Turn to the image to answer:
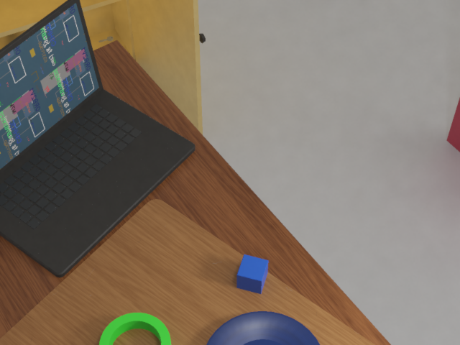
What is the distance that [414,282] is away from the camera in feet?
7.685

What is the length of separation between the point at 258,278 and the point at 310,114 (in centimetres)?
149.0

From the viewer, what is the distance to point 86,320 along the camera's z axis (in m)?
1.294

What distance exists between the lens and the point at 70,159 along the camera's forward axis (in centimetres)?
147.5

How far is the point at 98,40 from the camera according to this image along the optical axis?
9.570 ft

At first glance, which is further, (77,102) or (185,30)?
(185,30)

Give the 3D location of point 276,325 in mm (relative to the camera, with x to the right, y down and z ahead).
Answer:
(69, 228, 1274)

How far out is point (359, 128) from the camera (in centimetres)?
269.3

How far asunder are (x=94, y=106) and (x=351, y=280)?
1.067 metres

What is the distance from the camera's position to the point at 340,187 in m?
2.547

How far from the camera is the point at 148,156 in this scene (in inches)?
58.25

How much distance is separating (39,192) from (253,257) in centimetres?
38.3

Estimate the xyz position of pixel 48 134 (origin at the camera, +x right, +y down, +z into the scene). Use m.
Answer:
(-0.320, -0.067, 1.510)

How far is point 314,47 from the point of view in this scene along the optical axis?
2921mm

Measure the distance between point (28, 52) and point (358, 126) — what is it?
1499 mm

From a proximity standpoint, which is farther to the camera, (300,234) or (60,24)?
(300,234)

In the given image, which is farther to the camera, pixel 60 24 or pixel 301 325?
pixel 60 24
